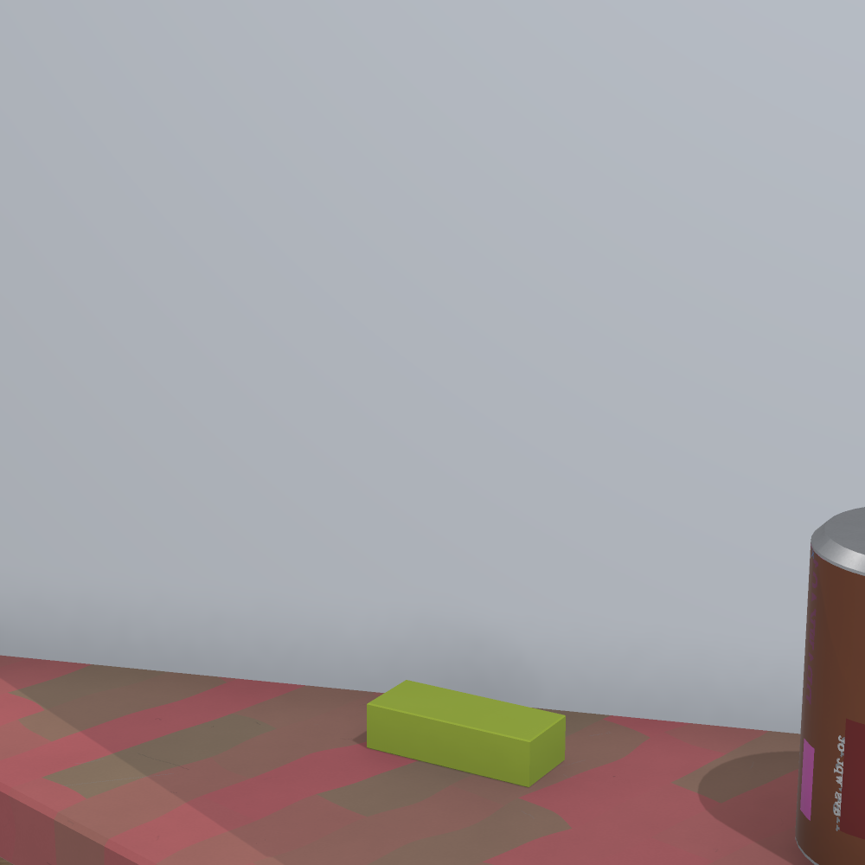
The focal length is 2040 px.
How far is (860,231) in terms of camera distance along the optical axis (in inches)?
28.06

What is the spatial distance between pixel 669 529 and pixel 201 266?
203mm

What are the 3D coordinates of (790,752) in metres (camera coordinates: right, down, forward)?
(0.131, 0.117, 0.747)

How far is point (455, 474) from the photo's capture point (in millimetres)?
772

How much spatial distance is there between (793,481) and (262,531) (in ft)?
0.678

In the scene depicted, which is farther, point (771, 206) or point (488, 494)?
point (488, 494)

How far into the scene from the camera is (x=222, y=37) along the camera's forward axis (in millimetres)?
752

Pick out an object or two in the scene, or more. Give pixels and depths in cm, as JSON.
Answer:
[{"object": "block", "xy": [466, 733], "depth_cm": 72.4}]

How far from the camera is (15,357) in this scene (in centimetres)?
80.4

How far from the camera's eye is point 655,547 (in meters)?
0.760

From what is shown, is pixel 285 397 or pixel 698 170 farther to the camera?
pixel 285 397

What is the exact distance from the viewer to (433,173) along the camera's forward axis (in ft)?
2.444

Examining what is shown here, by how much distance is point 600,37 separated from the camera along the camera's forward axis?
71.8 centimetres

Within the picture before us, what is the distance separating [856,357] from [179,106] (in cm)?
26.6

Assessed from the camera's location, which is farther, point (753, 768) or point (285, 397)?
point (285, 397)

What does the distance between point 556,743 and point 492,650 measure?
6.5 cm

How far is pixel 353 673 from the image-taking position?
0.802m

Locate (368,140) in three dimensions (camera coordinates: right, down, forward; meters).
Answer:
(-0.023, -0.107, 0.748)
